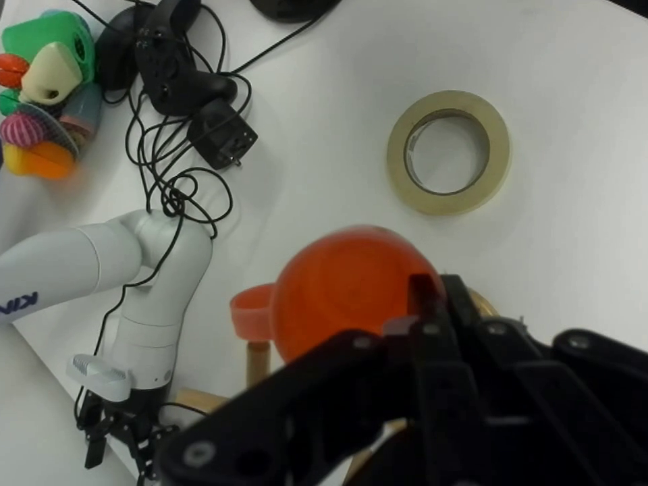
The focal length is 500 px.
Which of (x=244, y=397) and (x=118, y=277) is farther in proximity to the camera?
(x=118, y=277)

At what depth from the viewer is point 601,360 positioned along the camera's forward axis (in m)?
0.110

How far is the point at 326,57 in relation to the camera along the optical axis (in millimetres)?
540

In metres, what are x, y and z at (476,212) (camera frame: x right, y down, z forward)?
(0.145, -0.029, 0.466)

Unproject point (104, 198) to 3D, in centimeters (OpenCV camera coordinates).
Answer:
(-28.8, -5.8, 66.5)

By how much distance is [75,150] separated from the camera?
0.663 meters

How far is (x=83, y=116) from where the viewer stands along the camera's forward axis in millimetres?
632

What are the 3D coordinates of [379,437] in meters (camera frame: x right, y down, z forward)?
(0.014, 0.049, 0.124)

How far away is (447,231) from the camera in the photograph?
1.567 feet

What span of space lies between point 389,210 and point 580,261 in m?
0.182

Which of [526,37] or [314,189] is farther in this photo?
[314,189]

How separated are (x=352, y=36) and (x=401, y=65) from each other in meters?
0.066

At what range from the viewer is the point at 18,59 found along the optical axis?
0.623 metres

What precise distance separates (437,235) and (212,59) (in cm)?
34.5

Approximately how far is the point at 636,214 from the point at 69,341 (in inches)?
27.67

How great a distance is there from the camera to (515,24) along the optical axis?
0.453 metres

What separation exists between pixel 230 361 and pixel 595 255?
1.309ft

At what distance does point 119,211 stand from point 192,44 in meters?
0.230

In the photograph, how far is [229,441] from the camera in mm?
89

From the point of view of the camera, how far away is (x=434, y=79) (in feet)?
1.597

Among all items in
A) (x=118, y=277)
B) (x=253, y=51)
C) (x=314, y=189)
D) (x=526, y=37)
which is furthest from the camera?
(x=253, y=51)

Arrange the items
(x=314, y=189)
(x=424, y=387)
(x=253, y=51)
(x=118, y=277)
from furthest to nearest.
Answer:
1. (x=253, y=51)
2. (x=314, y=189)
3. (x=118, y=277)
4. (x=424, y=387)
